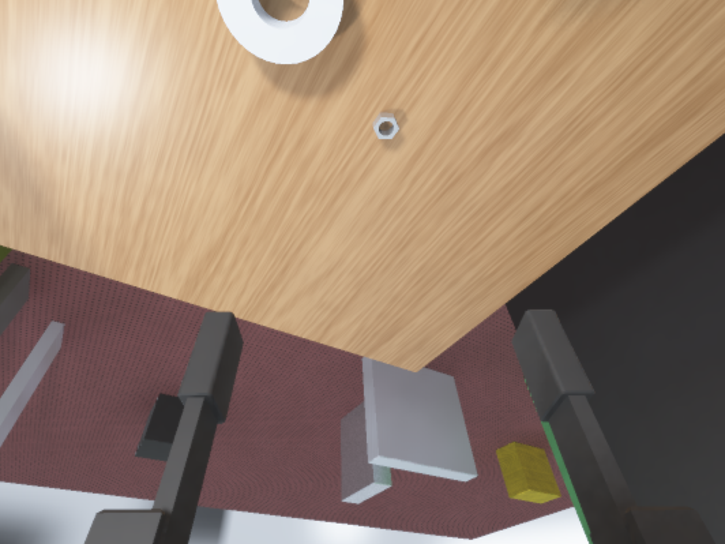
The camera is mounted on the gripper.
i need the depth for the surface at (423,63)
250 millimeters

how about the nut near (387,132), is it farther than 500 millimeters from the camera
nope

Estimate how far from the lens the surface at (52,351) is.
1816 millimeters

Depth reading at the surface at (716,153)?
566 millimeters

What is the depth value of the surface at (353,378)?
2317 millimeters

Estimate the distance that separates the surface at (353,378) and the nut near (387,132).
2164 millimeters

I want the one farther from the camera, the surface at (59,87) or the surface at (487,243).
the surface at (487,243)

What is the distance between the camera and the surface at (642,272)?
601 millimeters

